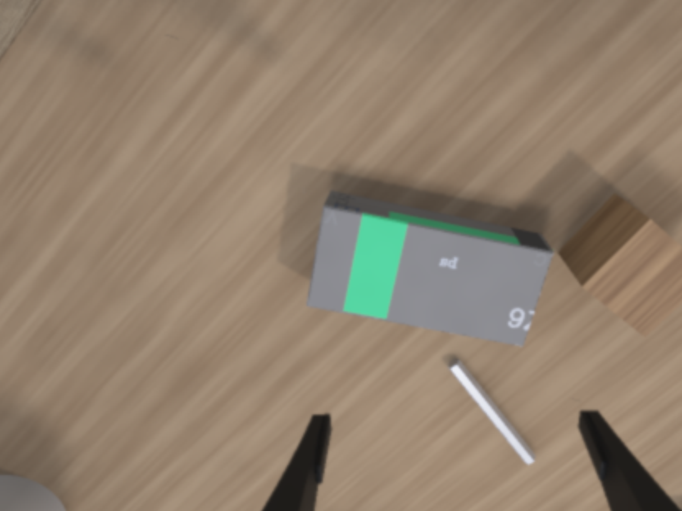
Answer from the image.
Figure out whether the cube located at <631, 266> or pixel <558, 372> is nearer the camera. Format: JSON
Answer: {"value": "cube located at <631, 266>"}
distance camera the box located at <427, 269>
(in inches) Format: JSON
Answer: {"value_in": 8.9}
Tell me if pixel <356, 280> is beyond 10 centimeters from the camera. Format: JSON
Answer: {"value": true}
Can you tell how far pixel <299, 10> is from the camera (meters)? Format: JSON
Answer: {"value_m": 0.217}
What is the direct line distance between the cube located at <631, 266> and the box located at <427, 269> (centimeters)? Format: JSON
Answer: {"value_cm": 8.3}
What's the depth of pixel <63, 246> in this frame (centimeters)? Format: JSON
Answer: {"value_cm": 27.0}
